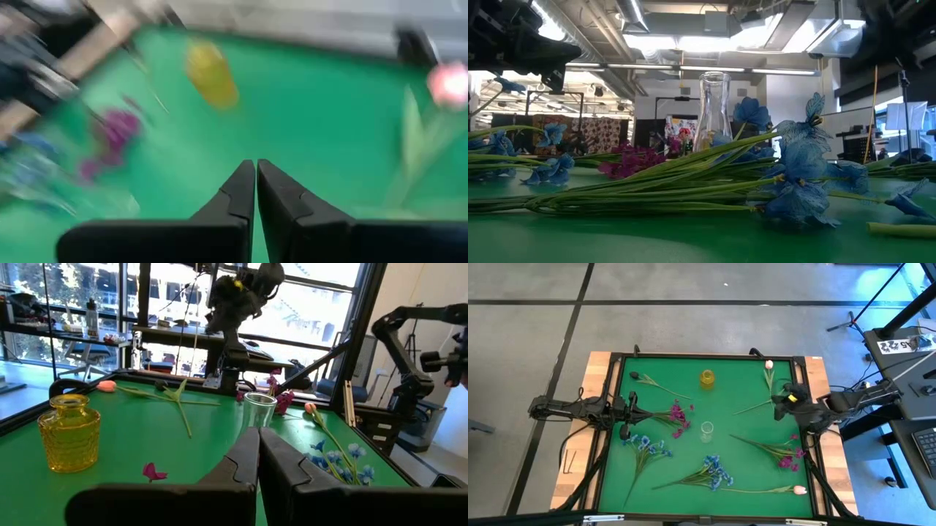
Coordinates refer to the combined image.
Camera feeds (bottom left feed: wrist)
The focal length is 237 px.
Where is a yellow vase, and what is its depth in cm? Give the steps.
Position in the image: (69, 433)
Endpoints: (67, 473), (70, 394)
Size in pixels = sqrt((70 - 67)^2 + (473 - 394)^2) = 79 px
Real size ≈ 11.1 cm
Distance = focal length * real size / size in pixels = 237 * 11.1 / 79 = 33.3 cm
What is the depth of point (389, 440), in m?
0.795
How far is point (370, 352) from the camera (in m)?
2.583
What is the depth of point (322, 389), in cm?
252.9
